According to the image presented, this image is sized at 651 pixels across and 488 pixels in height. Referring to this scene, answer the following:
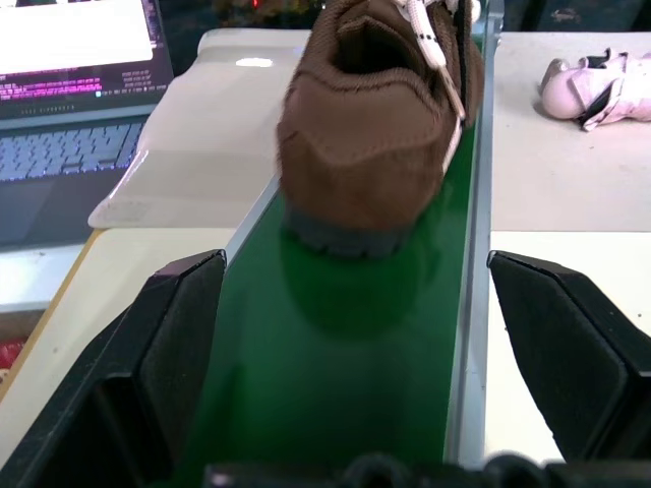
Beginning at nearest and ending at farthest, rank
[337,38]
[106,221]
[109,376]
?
[109,376], [337,38], [106,221]

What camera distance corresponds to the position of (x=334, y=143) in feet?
0.421

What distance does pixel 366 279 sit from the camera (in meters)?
0.136

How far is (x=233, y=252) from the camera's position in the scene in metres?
0.157

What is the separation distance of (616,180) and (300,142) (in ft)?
0.908

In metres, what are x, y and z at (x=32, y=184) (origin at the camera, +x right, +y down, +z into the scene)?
(-0.320, -0.066, 0.434)

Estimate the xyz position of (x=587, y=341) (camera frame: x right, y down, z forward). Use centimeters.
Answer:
(4.5, 1.7, 6.8)

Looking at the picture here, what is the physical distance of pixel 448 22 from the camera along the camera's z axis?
145 mm

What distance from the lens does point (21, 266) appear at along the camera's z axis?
0.347 meters

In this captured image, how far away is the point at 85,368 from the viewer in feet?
0.200

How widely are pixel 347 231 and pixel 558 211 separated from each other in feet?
0.643

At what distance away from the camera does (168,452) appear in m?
0.067

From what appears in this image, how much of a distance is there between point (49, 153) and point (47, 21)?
15.1 centimetres

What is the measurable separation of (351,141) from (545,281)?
0.071 m

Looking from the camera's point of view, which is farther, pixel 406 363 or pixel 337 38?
pixel 337 38

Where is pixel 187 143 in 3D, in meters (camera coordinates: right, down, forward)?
(-0.116, -0.085, 0.338)

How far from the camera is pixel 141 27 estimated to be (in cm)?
49.3

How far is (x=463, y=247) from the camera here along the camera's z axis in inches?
5.43

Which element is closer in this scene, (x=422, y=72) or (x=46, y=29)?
(x=422, y=72)

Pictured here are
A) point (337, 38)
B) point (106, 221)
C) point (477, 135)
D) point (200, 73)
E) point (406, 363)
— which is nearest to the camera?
point (406, 363)

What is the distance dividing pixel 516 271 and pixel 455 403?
39 mm

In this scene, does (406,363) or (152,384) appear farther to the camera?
(406,363)

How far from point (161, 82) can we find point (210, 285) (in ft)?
1.677
